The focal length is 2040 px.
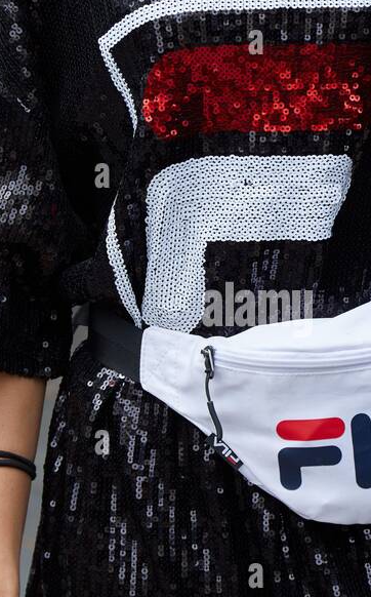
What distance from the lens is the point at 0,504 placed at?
2104mm

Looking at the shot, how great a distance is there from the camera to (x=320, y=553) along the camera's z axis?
2058mm

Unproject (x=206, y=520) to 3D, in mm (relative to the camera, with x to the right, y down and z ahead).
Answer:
(21, 226, 2077)

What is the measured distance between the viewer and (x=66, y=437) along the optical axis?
85.8 inches

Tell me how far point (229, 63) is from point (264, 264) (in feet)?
0.66

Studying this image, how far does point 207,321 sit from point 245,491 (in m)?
0.18

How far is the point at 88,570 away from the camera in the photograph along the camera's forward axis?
6.99 ft

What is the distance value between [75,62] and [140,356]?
0.31 m

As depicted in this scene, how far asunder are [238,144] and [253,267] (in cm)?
12

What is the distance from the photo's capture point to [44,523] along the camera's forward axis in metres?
2.21

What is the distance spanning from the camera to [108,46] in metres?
2.04

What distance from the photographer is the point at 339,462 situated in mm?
2025

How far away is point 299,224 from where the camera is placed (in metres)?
2.02

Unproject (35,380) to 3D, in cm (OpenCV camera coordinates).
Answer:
(-16, 9, 215)

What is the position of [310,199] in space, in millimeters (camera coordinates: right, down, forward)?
(123, -97, 2014)

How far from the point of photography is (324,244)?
2038 millimetres

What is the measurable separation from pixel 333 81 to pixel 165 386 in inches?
13.8

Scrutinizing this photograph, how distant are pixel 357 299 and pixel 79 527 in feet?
1.24
